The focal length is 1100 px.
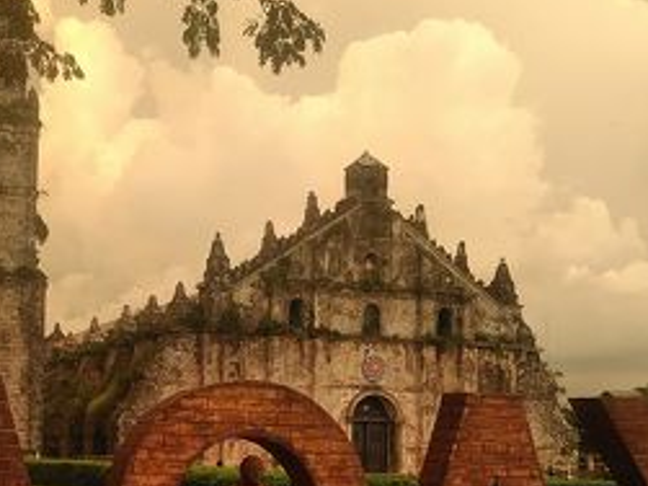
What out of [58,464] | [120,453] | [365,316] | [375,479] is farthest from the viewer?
[365,316]

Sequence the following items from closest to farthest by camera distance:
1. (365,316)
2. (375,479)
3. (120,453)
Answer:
(120,453), (375,479), (365,316)

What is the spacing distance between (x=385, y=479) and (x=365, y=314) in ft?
58.5

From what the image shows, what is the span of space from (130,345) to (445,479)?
31150 mm

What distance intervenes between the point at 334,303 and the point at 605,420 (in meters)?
28.7

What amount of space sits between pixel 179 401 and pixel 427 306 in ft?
105

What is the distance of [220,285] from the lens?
35468mm

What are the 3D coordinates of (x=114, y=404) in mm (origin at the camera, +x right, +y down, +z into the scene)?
(-6870, 5306, 35334)

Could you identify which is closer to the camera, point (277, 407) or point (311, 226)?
point (277, 407)

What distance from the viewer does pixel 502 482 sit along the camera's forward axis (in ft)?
26.4

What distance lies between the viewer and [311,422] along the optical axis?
757cm

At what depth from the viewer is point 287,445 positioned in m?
7.44

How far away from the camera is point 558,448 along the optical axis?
124 feet

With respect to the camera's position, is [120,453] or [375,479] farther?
[375,479]

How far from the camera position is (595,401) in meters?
8.53

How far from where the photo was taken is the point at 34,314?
32045 mm

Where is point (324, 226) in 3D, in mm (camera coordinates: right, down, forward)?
(-43, -550, 37718)

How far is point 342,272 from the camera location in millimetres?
37625

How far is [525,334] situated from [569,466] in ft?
16.3

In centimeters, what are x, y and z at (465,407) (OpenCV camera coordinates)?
(101, 119, 804)

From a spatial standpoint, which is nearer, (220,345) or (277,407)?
(277,407)

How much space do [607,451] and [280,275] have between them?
28.3 metres

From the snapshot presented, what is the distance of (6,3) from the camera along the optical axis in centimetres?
896
